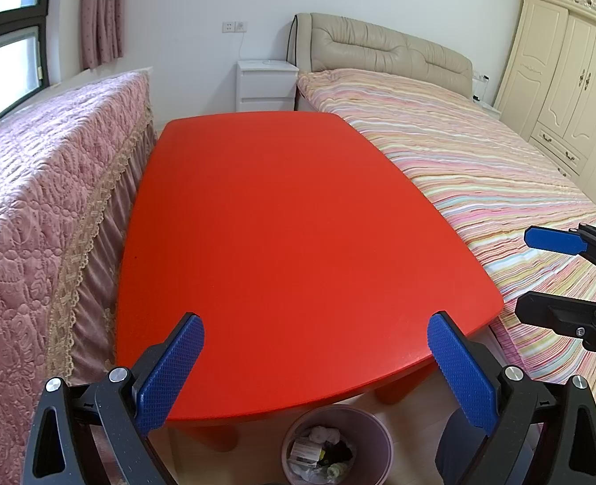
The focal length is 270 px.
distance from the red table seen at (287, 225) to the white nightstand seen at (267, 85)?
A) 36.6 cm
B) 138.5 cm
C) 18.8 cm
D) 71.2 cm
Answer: B) 138.5 cm
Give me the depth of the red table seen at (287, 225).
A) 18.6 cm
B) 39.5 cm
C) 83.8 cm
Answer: B) 39.5 cm
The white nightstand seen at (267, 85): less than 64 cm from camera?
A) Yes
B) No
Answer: B) No
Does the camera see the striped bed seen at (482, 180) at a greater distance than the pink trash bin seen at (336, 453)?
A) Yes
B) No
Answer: A) Yes
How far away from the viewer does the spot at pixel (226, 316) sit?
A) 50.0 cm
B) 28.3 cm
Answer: B) 28.3 cm
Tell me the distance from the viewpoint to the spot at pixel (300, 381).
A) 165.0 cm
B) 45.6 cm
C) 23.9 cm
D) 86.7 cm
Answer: C) 23.9 cm
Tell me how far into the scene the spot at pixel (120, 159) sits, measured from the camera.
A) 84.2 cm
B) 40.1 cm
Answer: B) 40.1 cm
